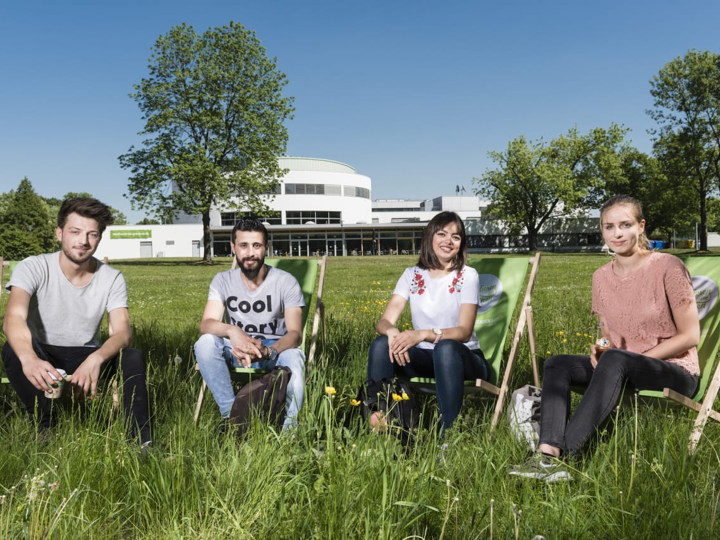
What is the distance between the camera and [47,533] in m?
1.57

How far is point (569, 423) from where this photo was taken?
2.43 meters

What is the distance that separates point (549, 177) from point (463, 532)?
44.8m

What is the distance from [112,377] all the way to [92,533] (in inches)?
53.0

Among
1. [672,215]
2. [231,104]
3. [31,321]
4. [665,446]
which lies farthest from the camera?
[672,215]

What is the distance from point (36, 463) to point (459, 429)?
74.5 inches

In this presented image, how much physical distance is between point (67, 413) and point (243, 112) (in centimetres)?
2731

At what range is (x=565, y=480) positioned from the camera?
212cm

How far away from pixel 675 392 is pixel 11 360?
121 inches

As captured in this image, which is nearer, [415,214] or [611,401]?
[611,401]

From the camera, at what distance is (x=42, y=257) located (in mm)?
3020

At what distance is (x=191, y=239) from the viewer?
2269 inches

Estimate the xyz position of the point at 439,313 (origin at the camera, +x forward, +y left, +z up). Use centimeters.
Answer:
(327, -45, -25)

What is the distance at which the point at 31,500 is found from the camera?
1585 millimetres

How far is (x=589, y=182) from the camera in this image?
1778 inches

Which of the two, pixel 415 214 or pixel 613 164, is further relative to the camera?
pixel 415 214

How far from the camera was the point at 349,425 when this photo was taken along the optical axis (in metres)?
3.09

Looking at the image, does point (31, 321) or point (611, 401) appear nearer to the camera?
point (611, 401)

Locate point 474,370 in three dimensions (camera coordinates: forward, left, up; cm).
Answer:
(303, -61, -54)

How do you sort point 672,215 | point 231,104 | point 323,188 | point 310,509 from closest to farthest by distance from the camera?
1. point 310,509
2. point 231,104
3. point 672,215
4. point 323,188

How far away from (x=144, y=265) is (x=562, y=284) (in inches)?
971

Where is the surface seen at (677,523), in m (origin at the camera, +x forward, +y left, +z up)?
(1.75, -0.98, -0.79)

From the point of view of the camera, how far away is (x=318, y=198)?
5854 cm
